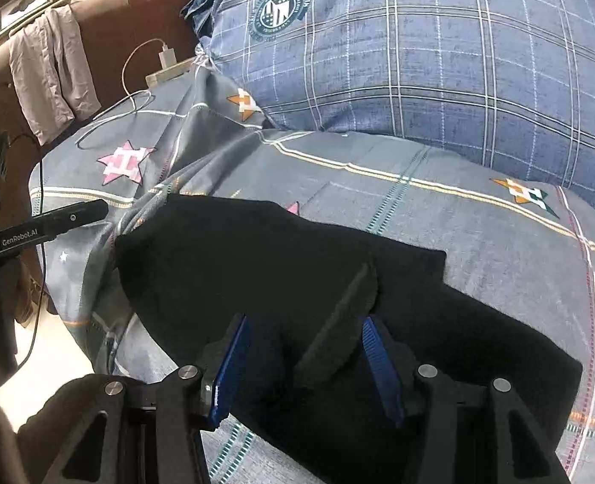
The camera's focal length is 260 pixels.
### From this vantage point, how far off is the surface at <283, 318> in centimetres?
Approximately 15.0 centimeters.

### Quick check: how far is the surface at <395, 143> from the surface at <283, 318> in centimetres?
Approximately 32.8 centimeters.

### The surface at <395, 143> or the surface at <305, 265>, farther from camera?
The surface at <395, 143>.

### Let me know how far beyond the surface at <444, 114> the surface at <182, 76> sits along the viewing direction. (in centimetres)
Approximately 19.3 centimeters.

### Which is nearer in depth, the surface at <179, 195> or the surface at <329, 32>?
The surface at <179, 195>.

